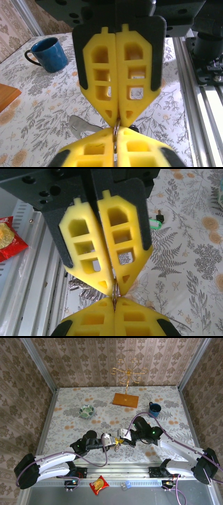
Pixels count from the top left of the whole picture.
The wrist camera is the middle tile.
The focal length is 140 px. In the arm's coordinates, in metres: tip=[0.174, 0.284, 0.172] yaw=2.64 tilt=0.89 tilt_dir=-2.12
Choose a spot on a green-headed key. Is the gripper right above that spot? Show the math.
Green-headed key: pixel (155, 224)
Spot straight below the gripper: (108, 312)
Gap right in the image ≈ 0.110 m
Gap up in the image ≈ 0.185 m
Image right, in the arm's axes = (cos(yaw), sin(yaw)) = (cos(2.64), sin(2.64)) = (-0.877, 0.481)
Image up, in the arm's axes = (-sin(yaw), cos(yaw)) = (-0.481, -0.877)
Move = gap right × image right + gap up × image up = 0.110 × (-0.877, 0.481) + 0.185 × (-0.481, -0.877) = (-0.185, -0.109) m
Goal = tip + move = (0.174, 0.284) + (-0.185, -0.109) = (-0.011, 0.175) m
Length of the move = √((-0.185)² + (-0.109)²) = 0.215 m
Lined up (within 0.02 m)? 0.215 ≥ 0.02, so no
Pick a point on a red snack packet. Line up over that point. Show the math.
Red snack packet: pixel (8, 240)
Spot straight below the gripper: (108, 312)
Gap right in the image ≈ -0.193 m
Gap up in the image ≈ 0.129 m
Image right, in the arm's axes = (cos(yaw), sin(yaw)) = (cos(2.64), sin(2.64)) = (-0.877, 0.481)
Image up, in the arm's axes = (-sin(yaw), cos(yaw)) = (-0.481, -0.877)
Move = gap right × image right + gap up × image up = -0.193 × (-0.877, 0.481) + 0.129 × (-0.481, -0.877) = (0.107, -0.206) m
Goal = tip + move = (0.174, 0.284) + (0.107, -0.206) = (0.281, 0.078) m
Length of the move = √(0.107² + (-0.206)²) = 0.232 m
Lined up before the move (within 0.02 m)? 0.232 ≥ 0.02, so no
